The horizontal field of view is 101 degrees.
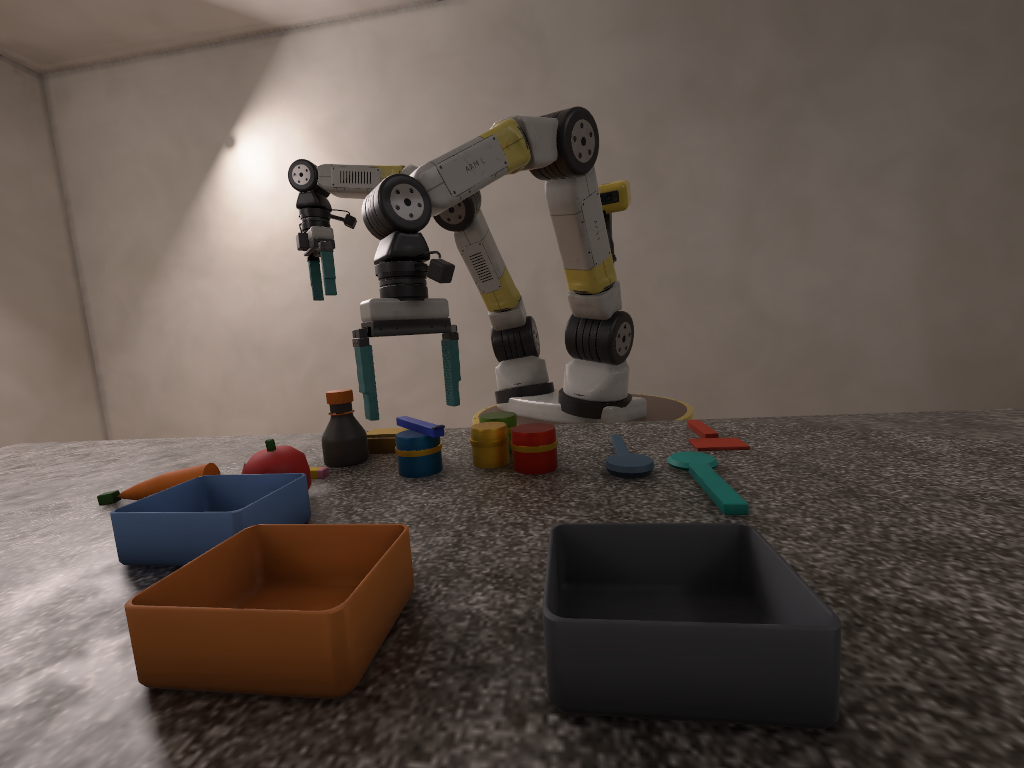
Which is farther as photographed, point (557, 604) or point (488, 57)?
point (488, 57)

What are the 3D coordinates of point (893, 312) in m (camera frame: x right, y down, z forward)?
(2.049, -0.384, 2.263)

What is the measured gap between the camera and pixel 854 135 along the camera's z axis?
2.19 m

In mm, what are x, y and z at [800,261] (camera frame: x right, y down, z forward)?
(1570, -667, 2293)

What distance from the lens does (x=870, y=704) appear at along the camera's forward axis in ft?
0.64

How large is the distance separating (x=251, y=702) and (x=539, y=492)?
0.31 metres

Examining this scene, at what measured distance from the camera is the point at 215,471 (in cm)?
56.0

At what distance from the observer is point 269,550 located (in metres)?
0.32

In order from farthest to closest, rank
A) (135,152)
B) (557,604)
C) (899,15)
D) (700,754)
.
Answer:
(135,152) > (899,15) > (557,604) > (700,754)

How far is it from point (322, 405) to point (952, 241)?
145.39 inches

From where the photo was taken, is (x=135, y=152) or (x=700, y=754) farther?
(x=135, y=152)

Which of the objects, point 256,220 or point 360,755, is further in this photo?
point 256,220

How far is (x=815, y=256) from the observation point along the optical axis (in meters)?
2.28

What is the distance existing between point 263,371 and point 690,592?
3.10 meters

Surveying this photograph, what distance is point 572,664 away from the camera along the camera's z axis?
19.4cm

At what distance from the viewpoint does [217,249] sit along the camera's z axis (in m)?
2.75

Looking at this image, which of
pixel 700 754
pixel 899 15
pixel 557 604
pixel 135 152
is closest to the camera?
pixel 700 754

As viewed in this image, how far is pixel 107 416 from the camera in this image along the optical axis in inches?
118.92

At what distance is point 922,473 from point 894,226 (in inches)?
99.11

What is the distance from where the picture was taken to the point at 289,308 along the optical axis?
272.9cm

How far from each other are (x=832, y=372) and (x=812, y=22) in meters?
1.81

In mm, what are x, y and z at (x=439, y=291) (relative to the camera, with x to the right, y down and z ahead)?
(-444, -567, 2582)

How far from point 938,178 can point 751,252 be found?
0.94 m
